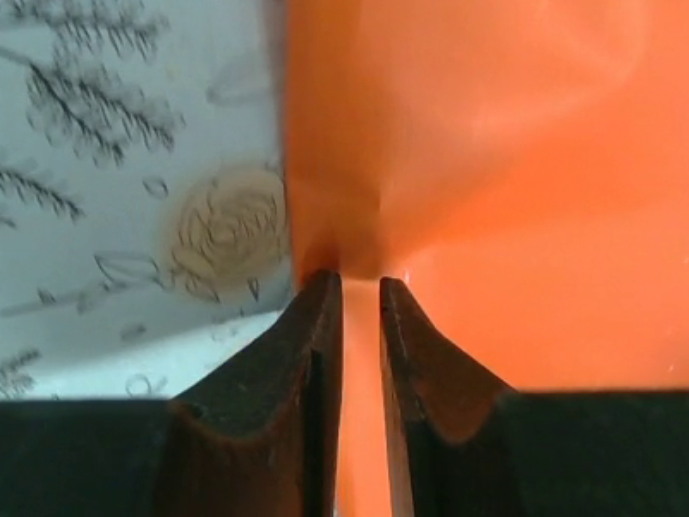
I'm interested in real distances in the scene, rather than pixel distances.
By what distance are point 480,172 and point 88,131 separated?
0.293 feet

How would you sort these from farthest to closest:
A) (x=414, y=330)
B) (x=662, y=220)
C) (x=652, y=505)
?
(x=662, y=220) > (x=414, y=330) > (x=652, y=505)

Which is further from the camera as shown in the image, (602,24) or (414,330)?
(602,24)

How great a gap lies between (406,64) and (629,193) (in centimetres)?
10.3

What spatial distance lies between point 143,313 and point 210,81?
46 mm

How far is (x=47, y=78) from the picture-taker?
9.8cm

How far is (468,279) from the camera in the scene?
178 millimetres

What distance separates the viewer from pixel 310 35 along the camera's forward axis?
0.120 metres

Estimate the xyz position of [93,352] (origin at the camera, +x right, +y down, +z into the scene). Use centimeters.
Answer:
(-4.6, 1.7, 12.6)

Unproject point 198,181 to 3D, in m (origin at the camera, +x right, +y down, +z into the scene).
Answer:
(-0.026, -0.014, 0.121)

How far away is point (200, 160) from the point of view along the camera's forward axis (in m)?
0.119

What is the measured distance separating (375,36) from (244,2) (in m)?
0.029

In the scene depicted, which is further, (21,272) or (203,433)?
(21,272)

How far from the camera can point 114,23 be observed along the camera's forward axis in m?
0.099

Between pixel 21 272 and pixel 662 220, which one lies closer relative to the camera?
pixel 21 272

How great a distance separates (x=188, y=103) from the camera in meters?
0.112

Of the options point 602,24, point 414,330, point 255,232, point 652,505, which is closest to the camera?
point 652,505

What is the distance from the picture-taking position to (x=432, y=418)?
0.073 meters

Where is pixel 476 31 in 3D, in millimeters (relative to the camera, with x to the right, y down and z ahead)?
(28, -48, 138)

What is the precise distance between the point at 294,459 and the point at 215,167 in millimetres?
62

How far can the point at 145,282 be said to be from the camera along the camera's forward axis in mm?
125

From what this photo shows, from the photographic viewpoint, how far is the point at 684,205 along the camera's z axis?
0.750 ft

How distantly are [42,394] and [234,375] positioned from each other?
53 mm
